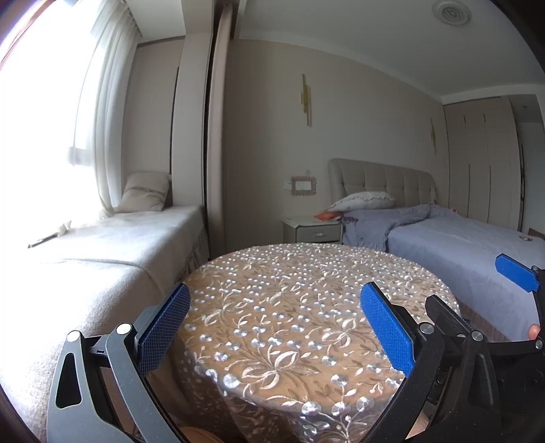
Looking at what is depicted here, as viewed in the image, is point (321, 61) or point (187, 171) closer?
point (187, 171)

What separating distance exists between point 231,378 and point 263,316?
0.172 meters

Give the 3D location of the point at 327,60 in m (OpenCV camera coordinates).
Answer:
(0.649, -2.014, 1.858)

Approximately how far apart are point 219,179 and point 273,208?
83.1 centimetres

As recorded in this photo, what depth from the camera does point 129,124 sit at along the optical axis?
1.263 meters

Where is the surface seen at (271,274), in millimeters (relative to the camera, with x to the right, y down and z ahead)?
(-6, 135, 603)

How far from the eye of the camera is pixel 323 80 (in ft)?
6.241

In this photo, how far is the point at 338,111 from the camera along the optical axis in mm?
2014

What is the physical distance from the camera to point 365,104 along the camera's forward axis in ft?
6.787

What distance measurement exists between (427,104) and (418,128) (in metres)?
0.685

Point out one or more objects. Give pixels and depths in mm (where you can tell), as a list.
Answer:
- pillow [146,191]: 1283 mm
- wardrobe [484,164]
- round table [307,273]: 607 mm
- cushioned window seat [102,259]
- bed [460,245]
- nightstand [313,232]: 1835 mm

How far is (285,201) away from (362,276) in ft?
5.171

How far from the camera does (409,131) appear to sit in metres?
2.282

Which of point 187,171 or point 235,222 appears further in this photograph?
point 235,222

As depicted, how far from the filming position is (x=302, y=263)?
67.9 cm

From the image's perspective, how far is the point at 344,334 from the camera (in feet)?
1.092

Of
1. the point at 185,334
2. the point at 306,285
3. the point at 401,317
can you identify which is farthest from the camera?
the point at 306,285

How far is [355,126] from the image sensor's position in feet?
6.870
